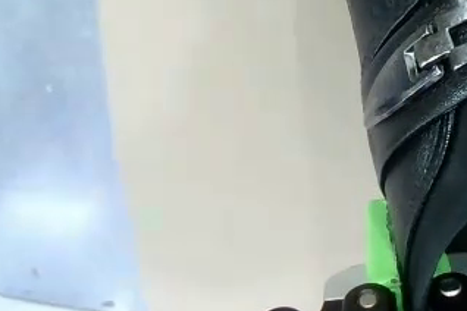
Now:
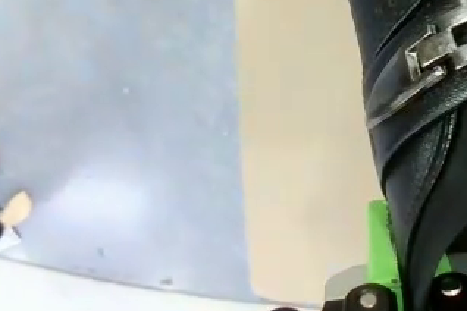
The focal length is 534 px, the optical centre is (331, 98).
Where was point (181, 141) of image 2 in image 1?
[113, 147]
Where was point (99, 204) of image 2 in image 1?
[29, 220]
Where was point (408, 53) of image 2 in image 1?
moved
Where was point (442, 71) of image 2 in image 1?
moved
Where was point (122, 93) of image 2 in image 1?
[47, 93]
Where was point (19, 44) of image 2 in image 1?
out of view
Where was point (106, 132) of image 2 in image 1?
[32, 139]
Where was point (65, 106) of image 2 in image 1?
out of view
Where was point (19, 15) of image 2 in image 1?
out of view
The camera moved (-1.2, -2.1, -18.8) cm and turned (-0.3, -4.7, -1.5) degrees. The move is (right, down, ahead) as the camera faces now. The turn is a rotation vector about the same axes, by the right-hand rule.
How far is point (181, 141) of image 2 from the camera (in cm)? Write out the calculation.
Match in image 1: (113, 147)
Lens distortion: too large to triangulate
Depth by eye ≈ 149.6 cm
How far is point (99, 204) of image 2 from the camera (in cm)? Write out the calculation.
Match in image 1: (29, 220)
Lens distortion: too large to triangulate
Depth by eye ≈ 162.8 cm
